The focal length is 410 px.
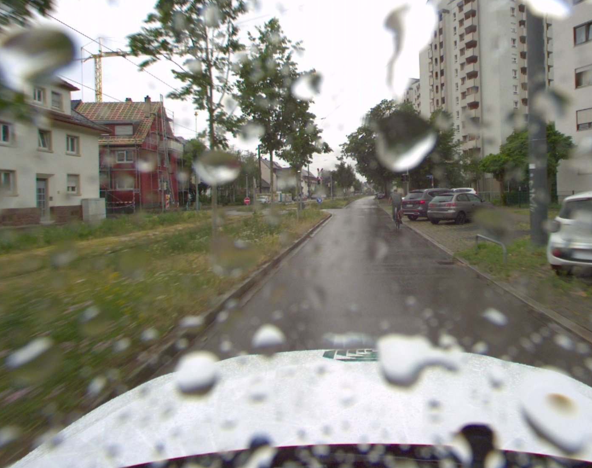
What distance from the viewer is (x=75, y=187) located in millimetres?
31816

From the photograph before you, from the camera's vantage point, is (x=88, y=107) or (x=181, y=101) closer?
(x=181, y=101)

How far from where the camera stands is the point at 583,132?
78.5 feet

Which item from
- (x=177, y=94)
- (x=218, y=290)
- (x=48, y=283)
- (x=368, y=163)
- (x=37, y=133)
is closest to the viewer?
(x=48, y=283)

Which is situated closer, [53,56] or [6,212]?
[53,56]

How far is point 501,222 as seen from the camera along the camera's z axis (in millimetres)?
16844

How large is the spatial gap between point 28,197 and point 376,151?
42.3m

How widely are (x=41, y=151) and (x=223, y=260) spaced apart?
25137 millimetres

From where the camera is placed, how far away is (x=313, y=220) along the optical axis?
793 inches

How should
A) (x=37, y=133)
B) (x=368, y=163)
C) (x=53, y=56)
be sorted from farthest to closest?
(x=368, y=163) > (x=37, y=133) > (x=53, y=56)

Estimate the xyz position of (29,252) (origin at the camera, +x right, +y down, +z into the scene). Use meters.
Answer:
(-7.73, 0.45, 13.54)

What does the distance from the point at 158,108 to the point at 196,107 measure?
4054cm

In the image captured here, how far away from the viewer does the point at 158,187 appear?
1783 inches

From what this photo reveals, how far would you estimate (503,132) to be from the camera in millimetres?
63128

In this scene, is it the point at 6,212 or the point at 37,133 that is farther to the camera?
the point at 37,133

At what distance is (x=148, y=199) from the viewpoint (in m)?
45.6

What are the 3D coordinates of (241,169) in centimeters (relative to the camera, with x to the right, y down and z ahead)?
(-912, -1136, 7399)

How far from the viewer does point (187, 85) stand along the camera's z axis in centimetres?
779

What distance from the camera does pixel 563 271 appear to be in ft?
22.1

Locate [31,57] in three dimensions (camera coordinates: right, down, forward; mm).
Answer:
(-1979, -1339, 3331)

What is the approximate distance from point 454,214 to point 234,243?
11.1 m

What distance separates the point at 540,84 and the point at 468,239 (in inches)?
199

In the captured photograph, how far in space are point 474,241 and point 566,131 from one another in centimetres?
1970
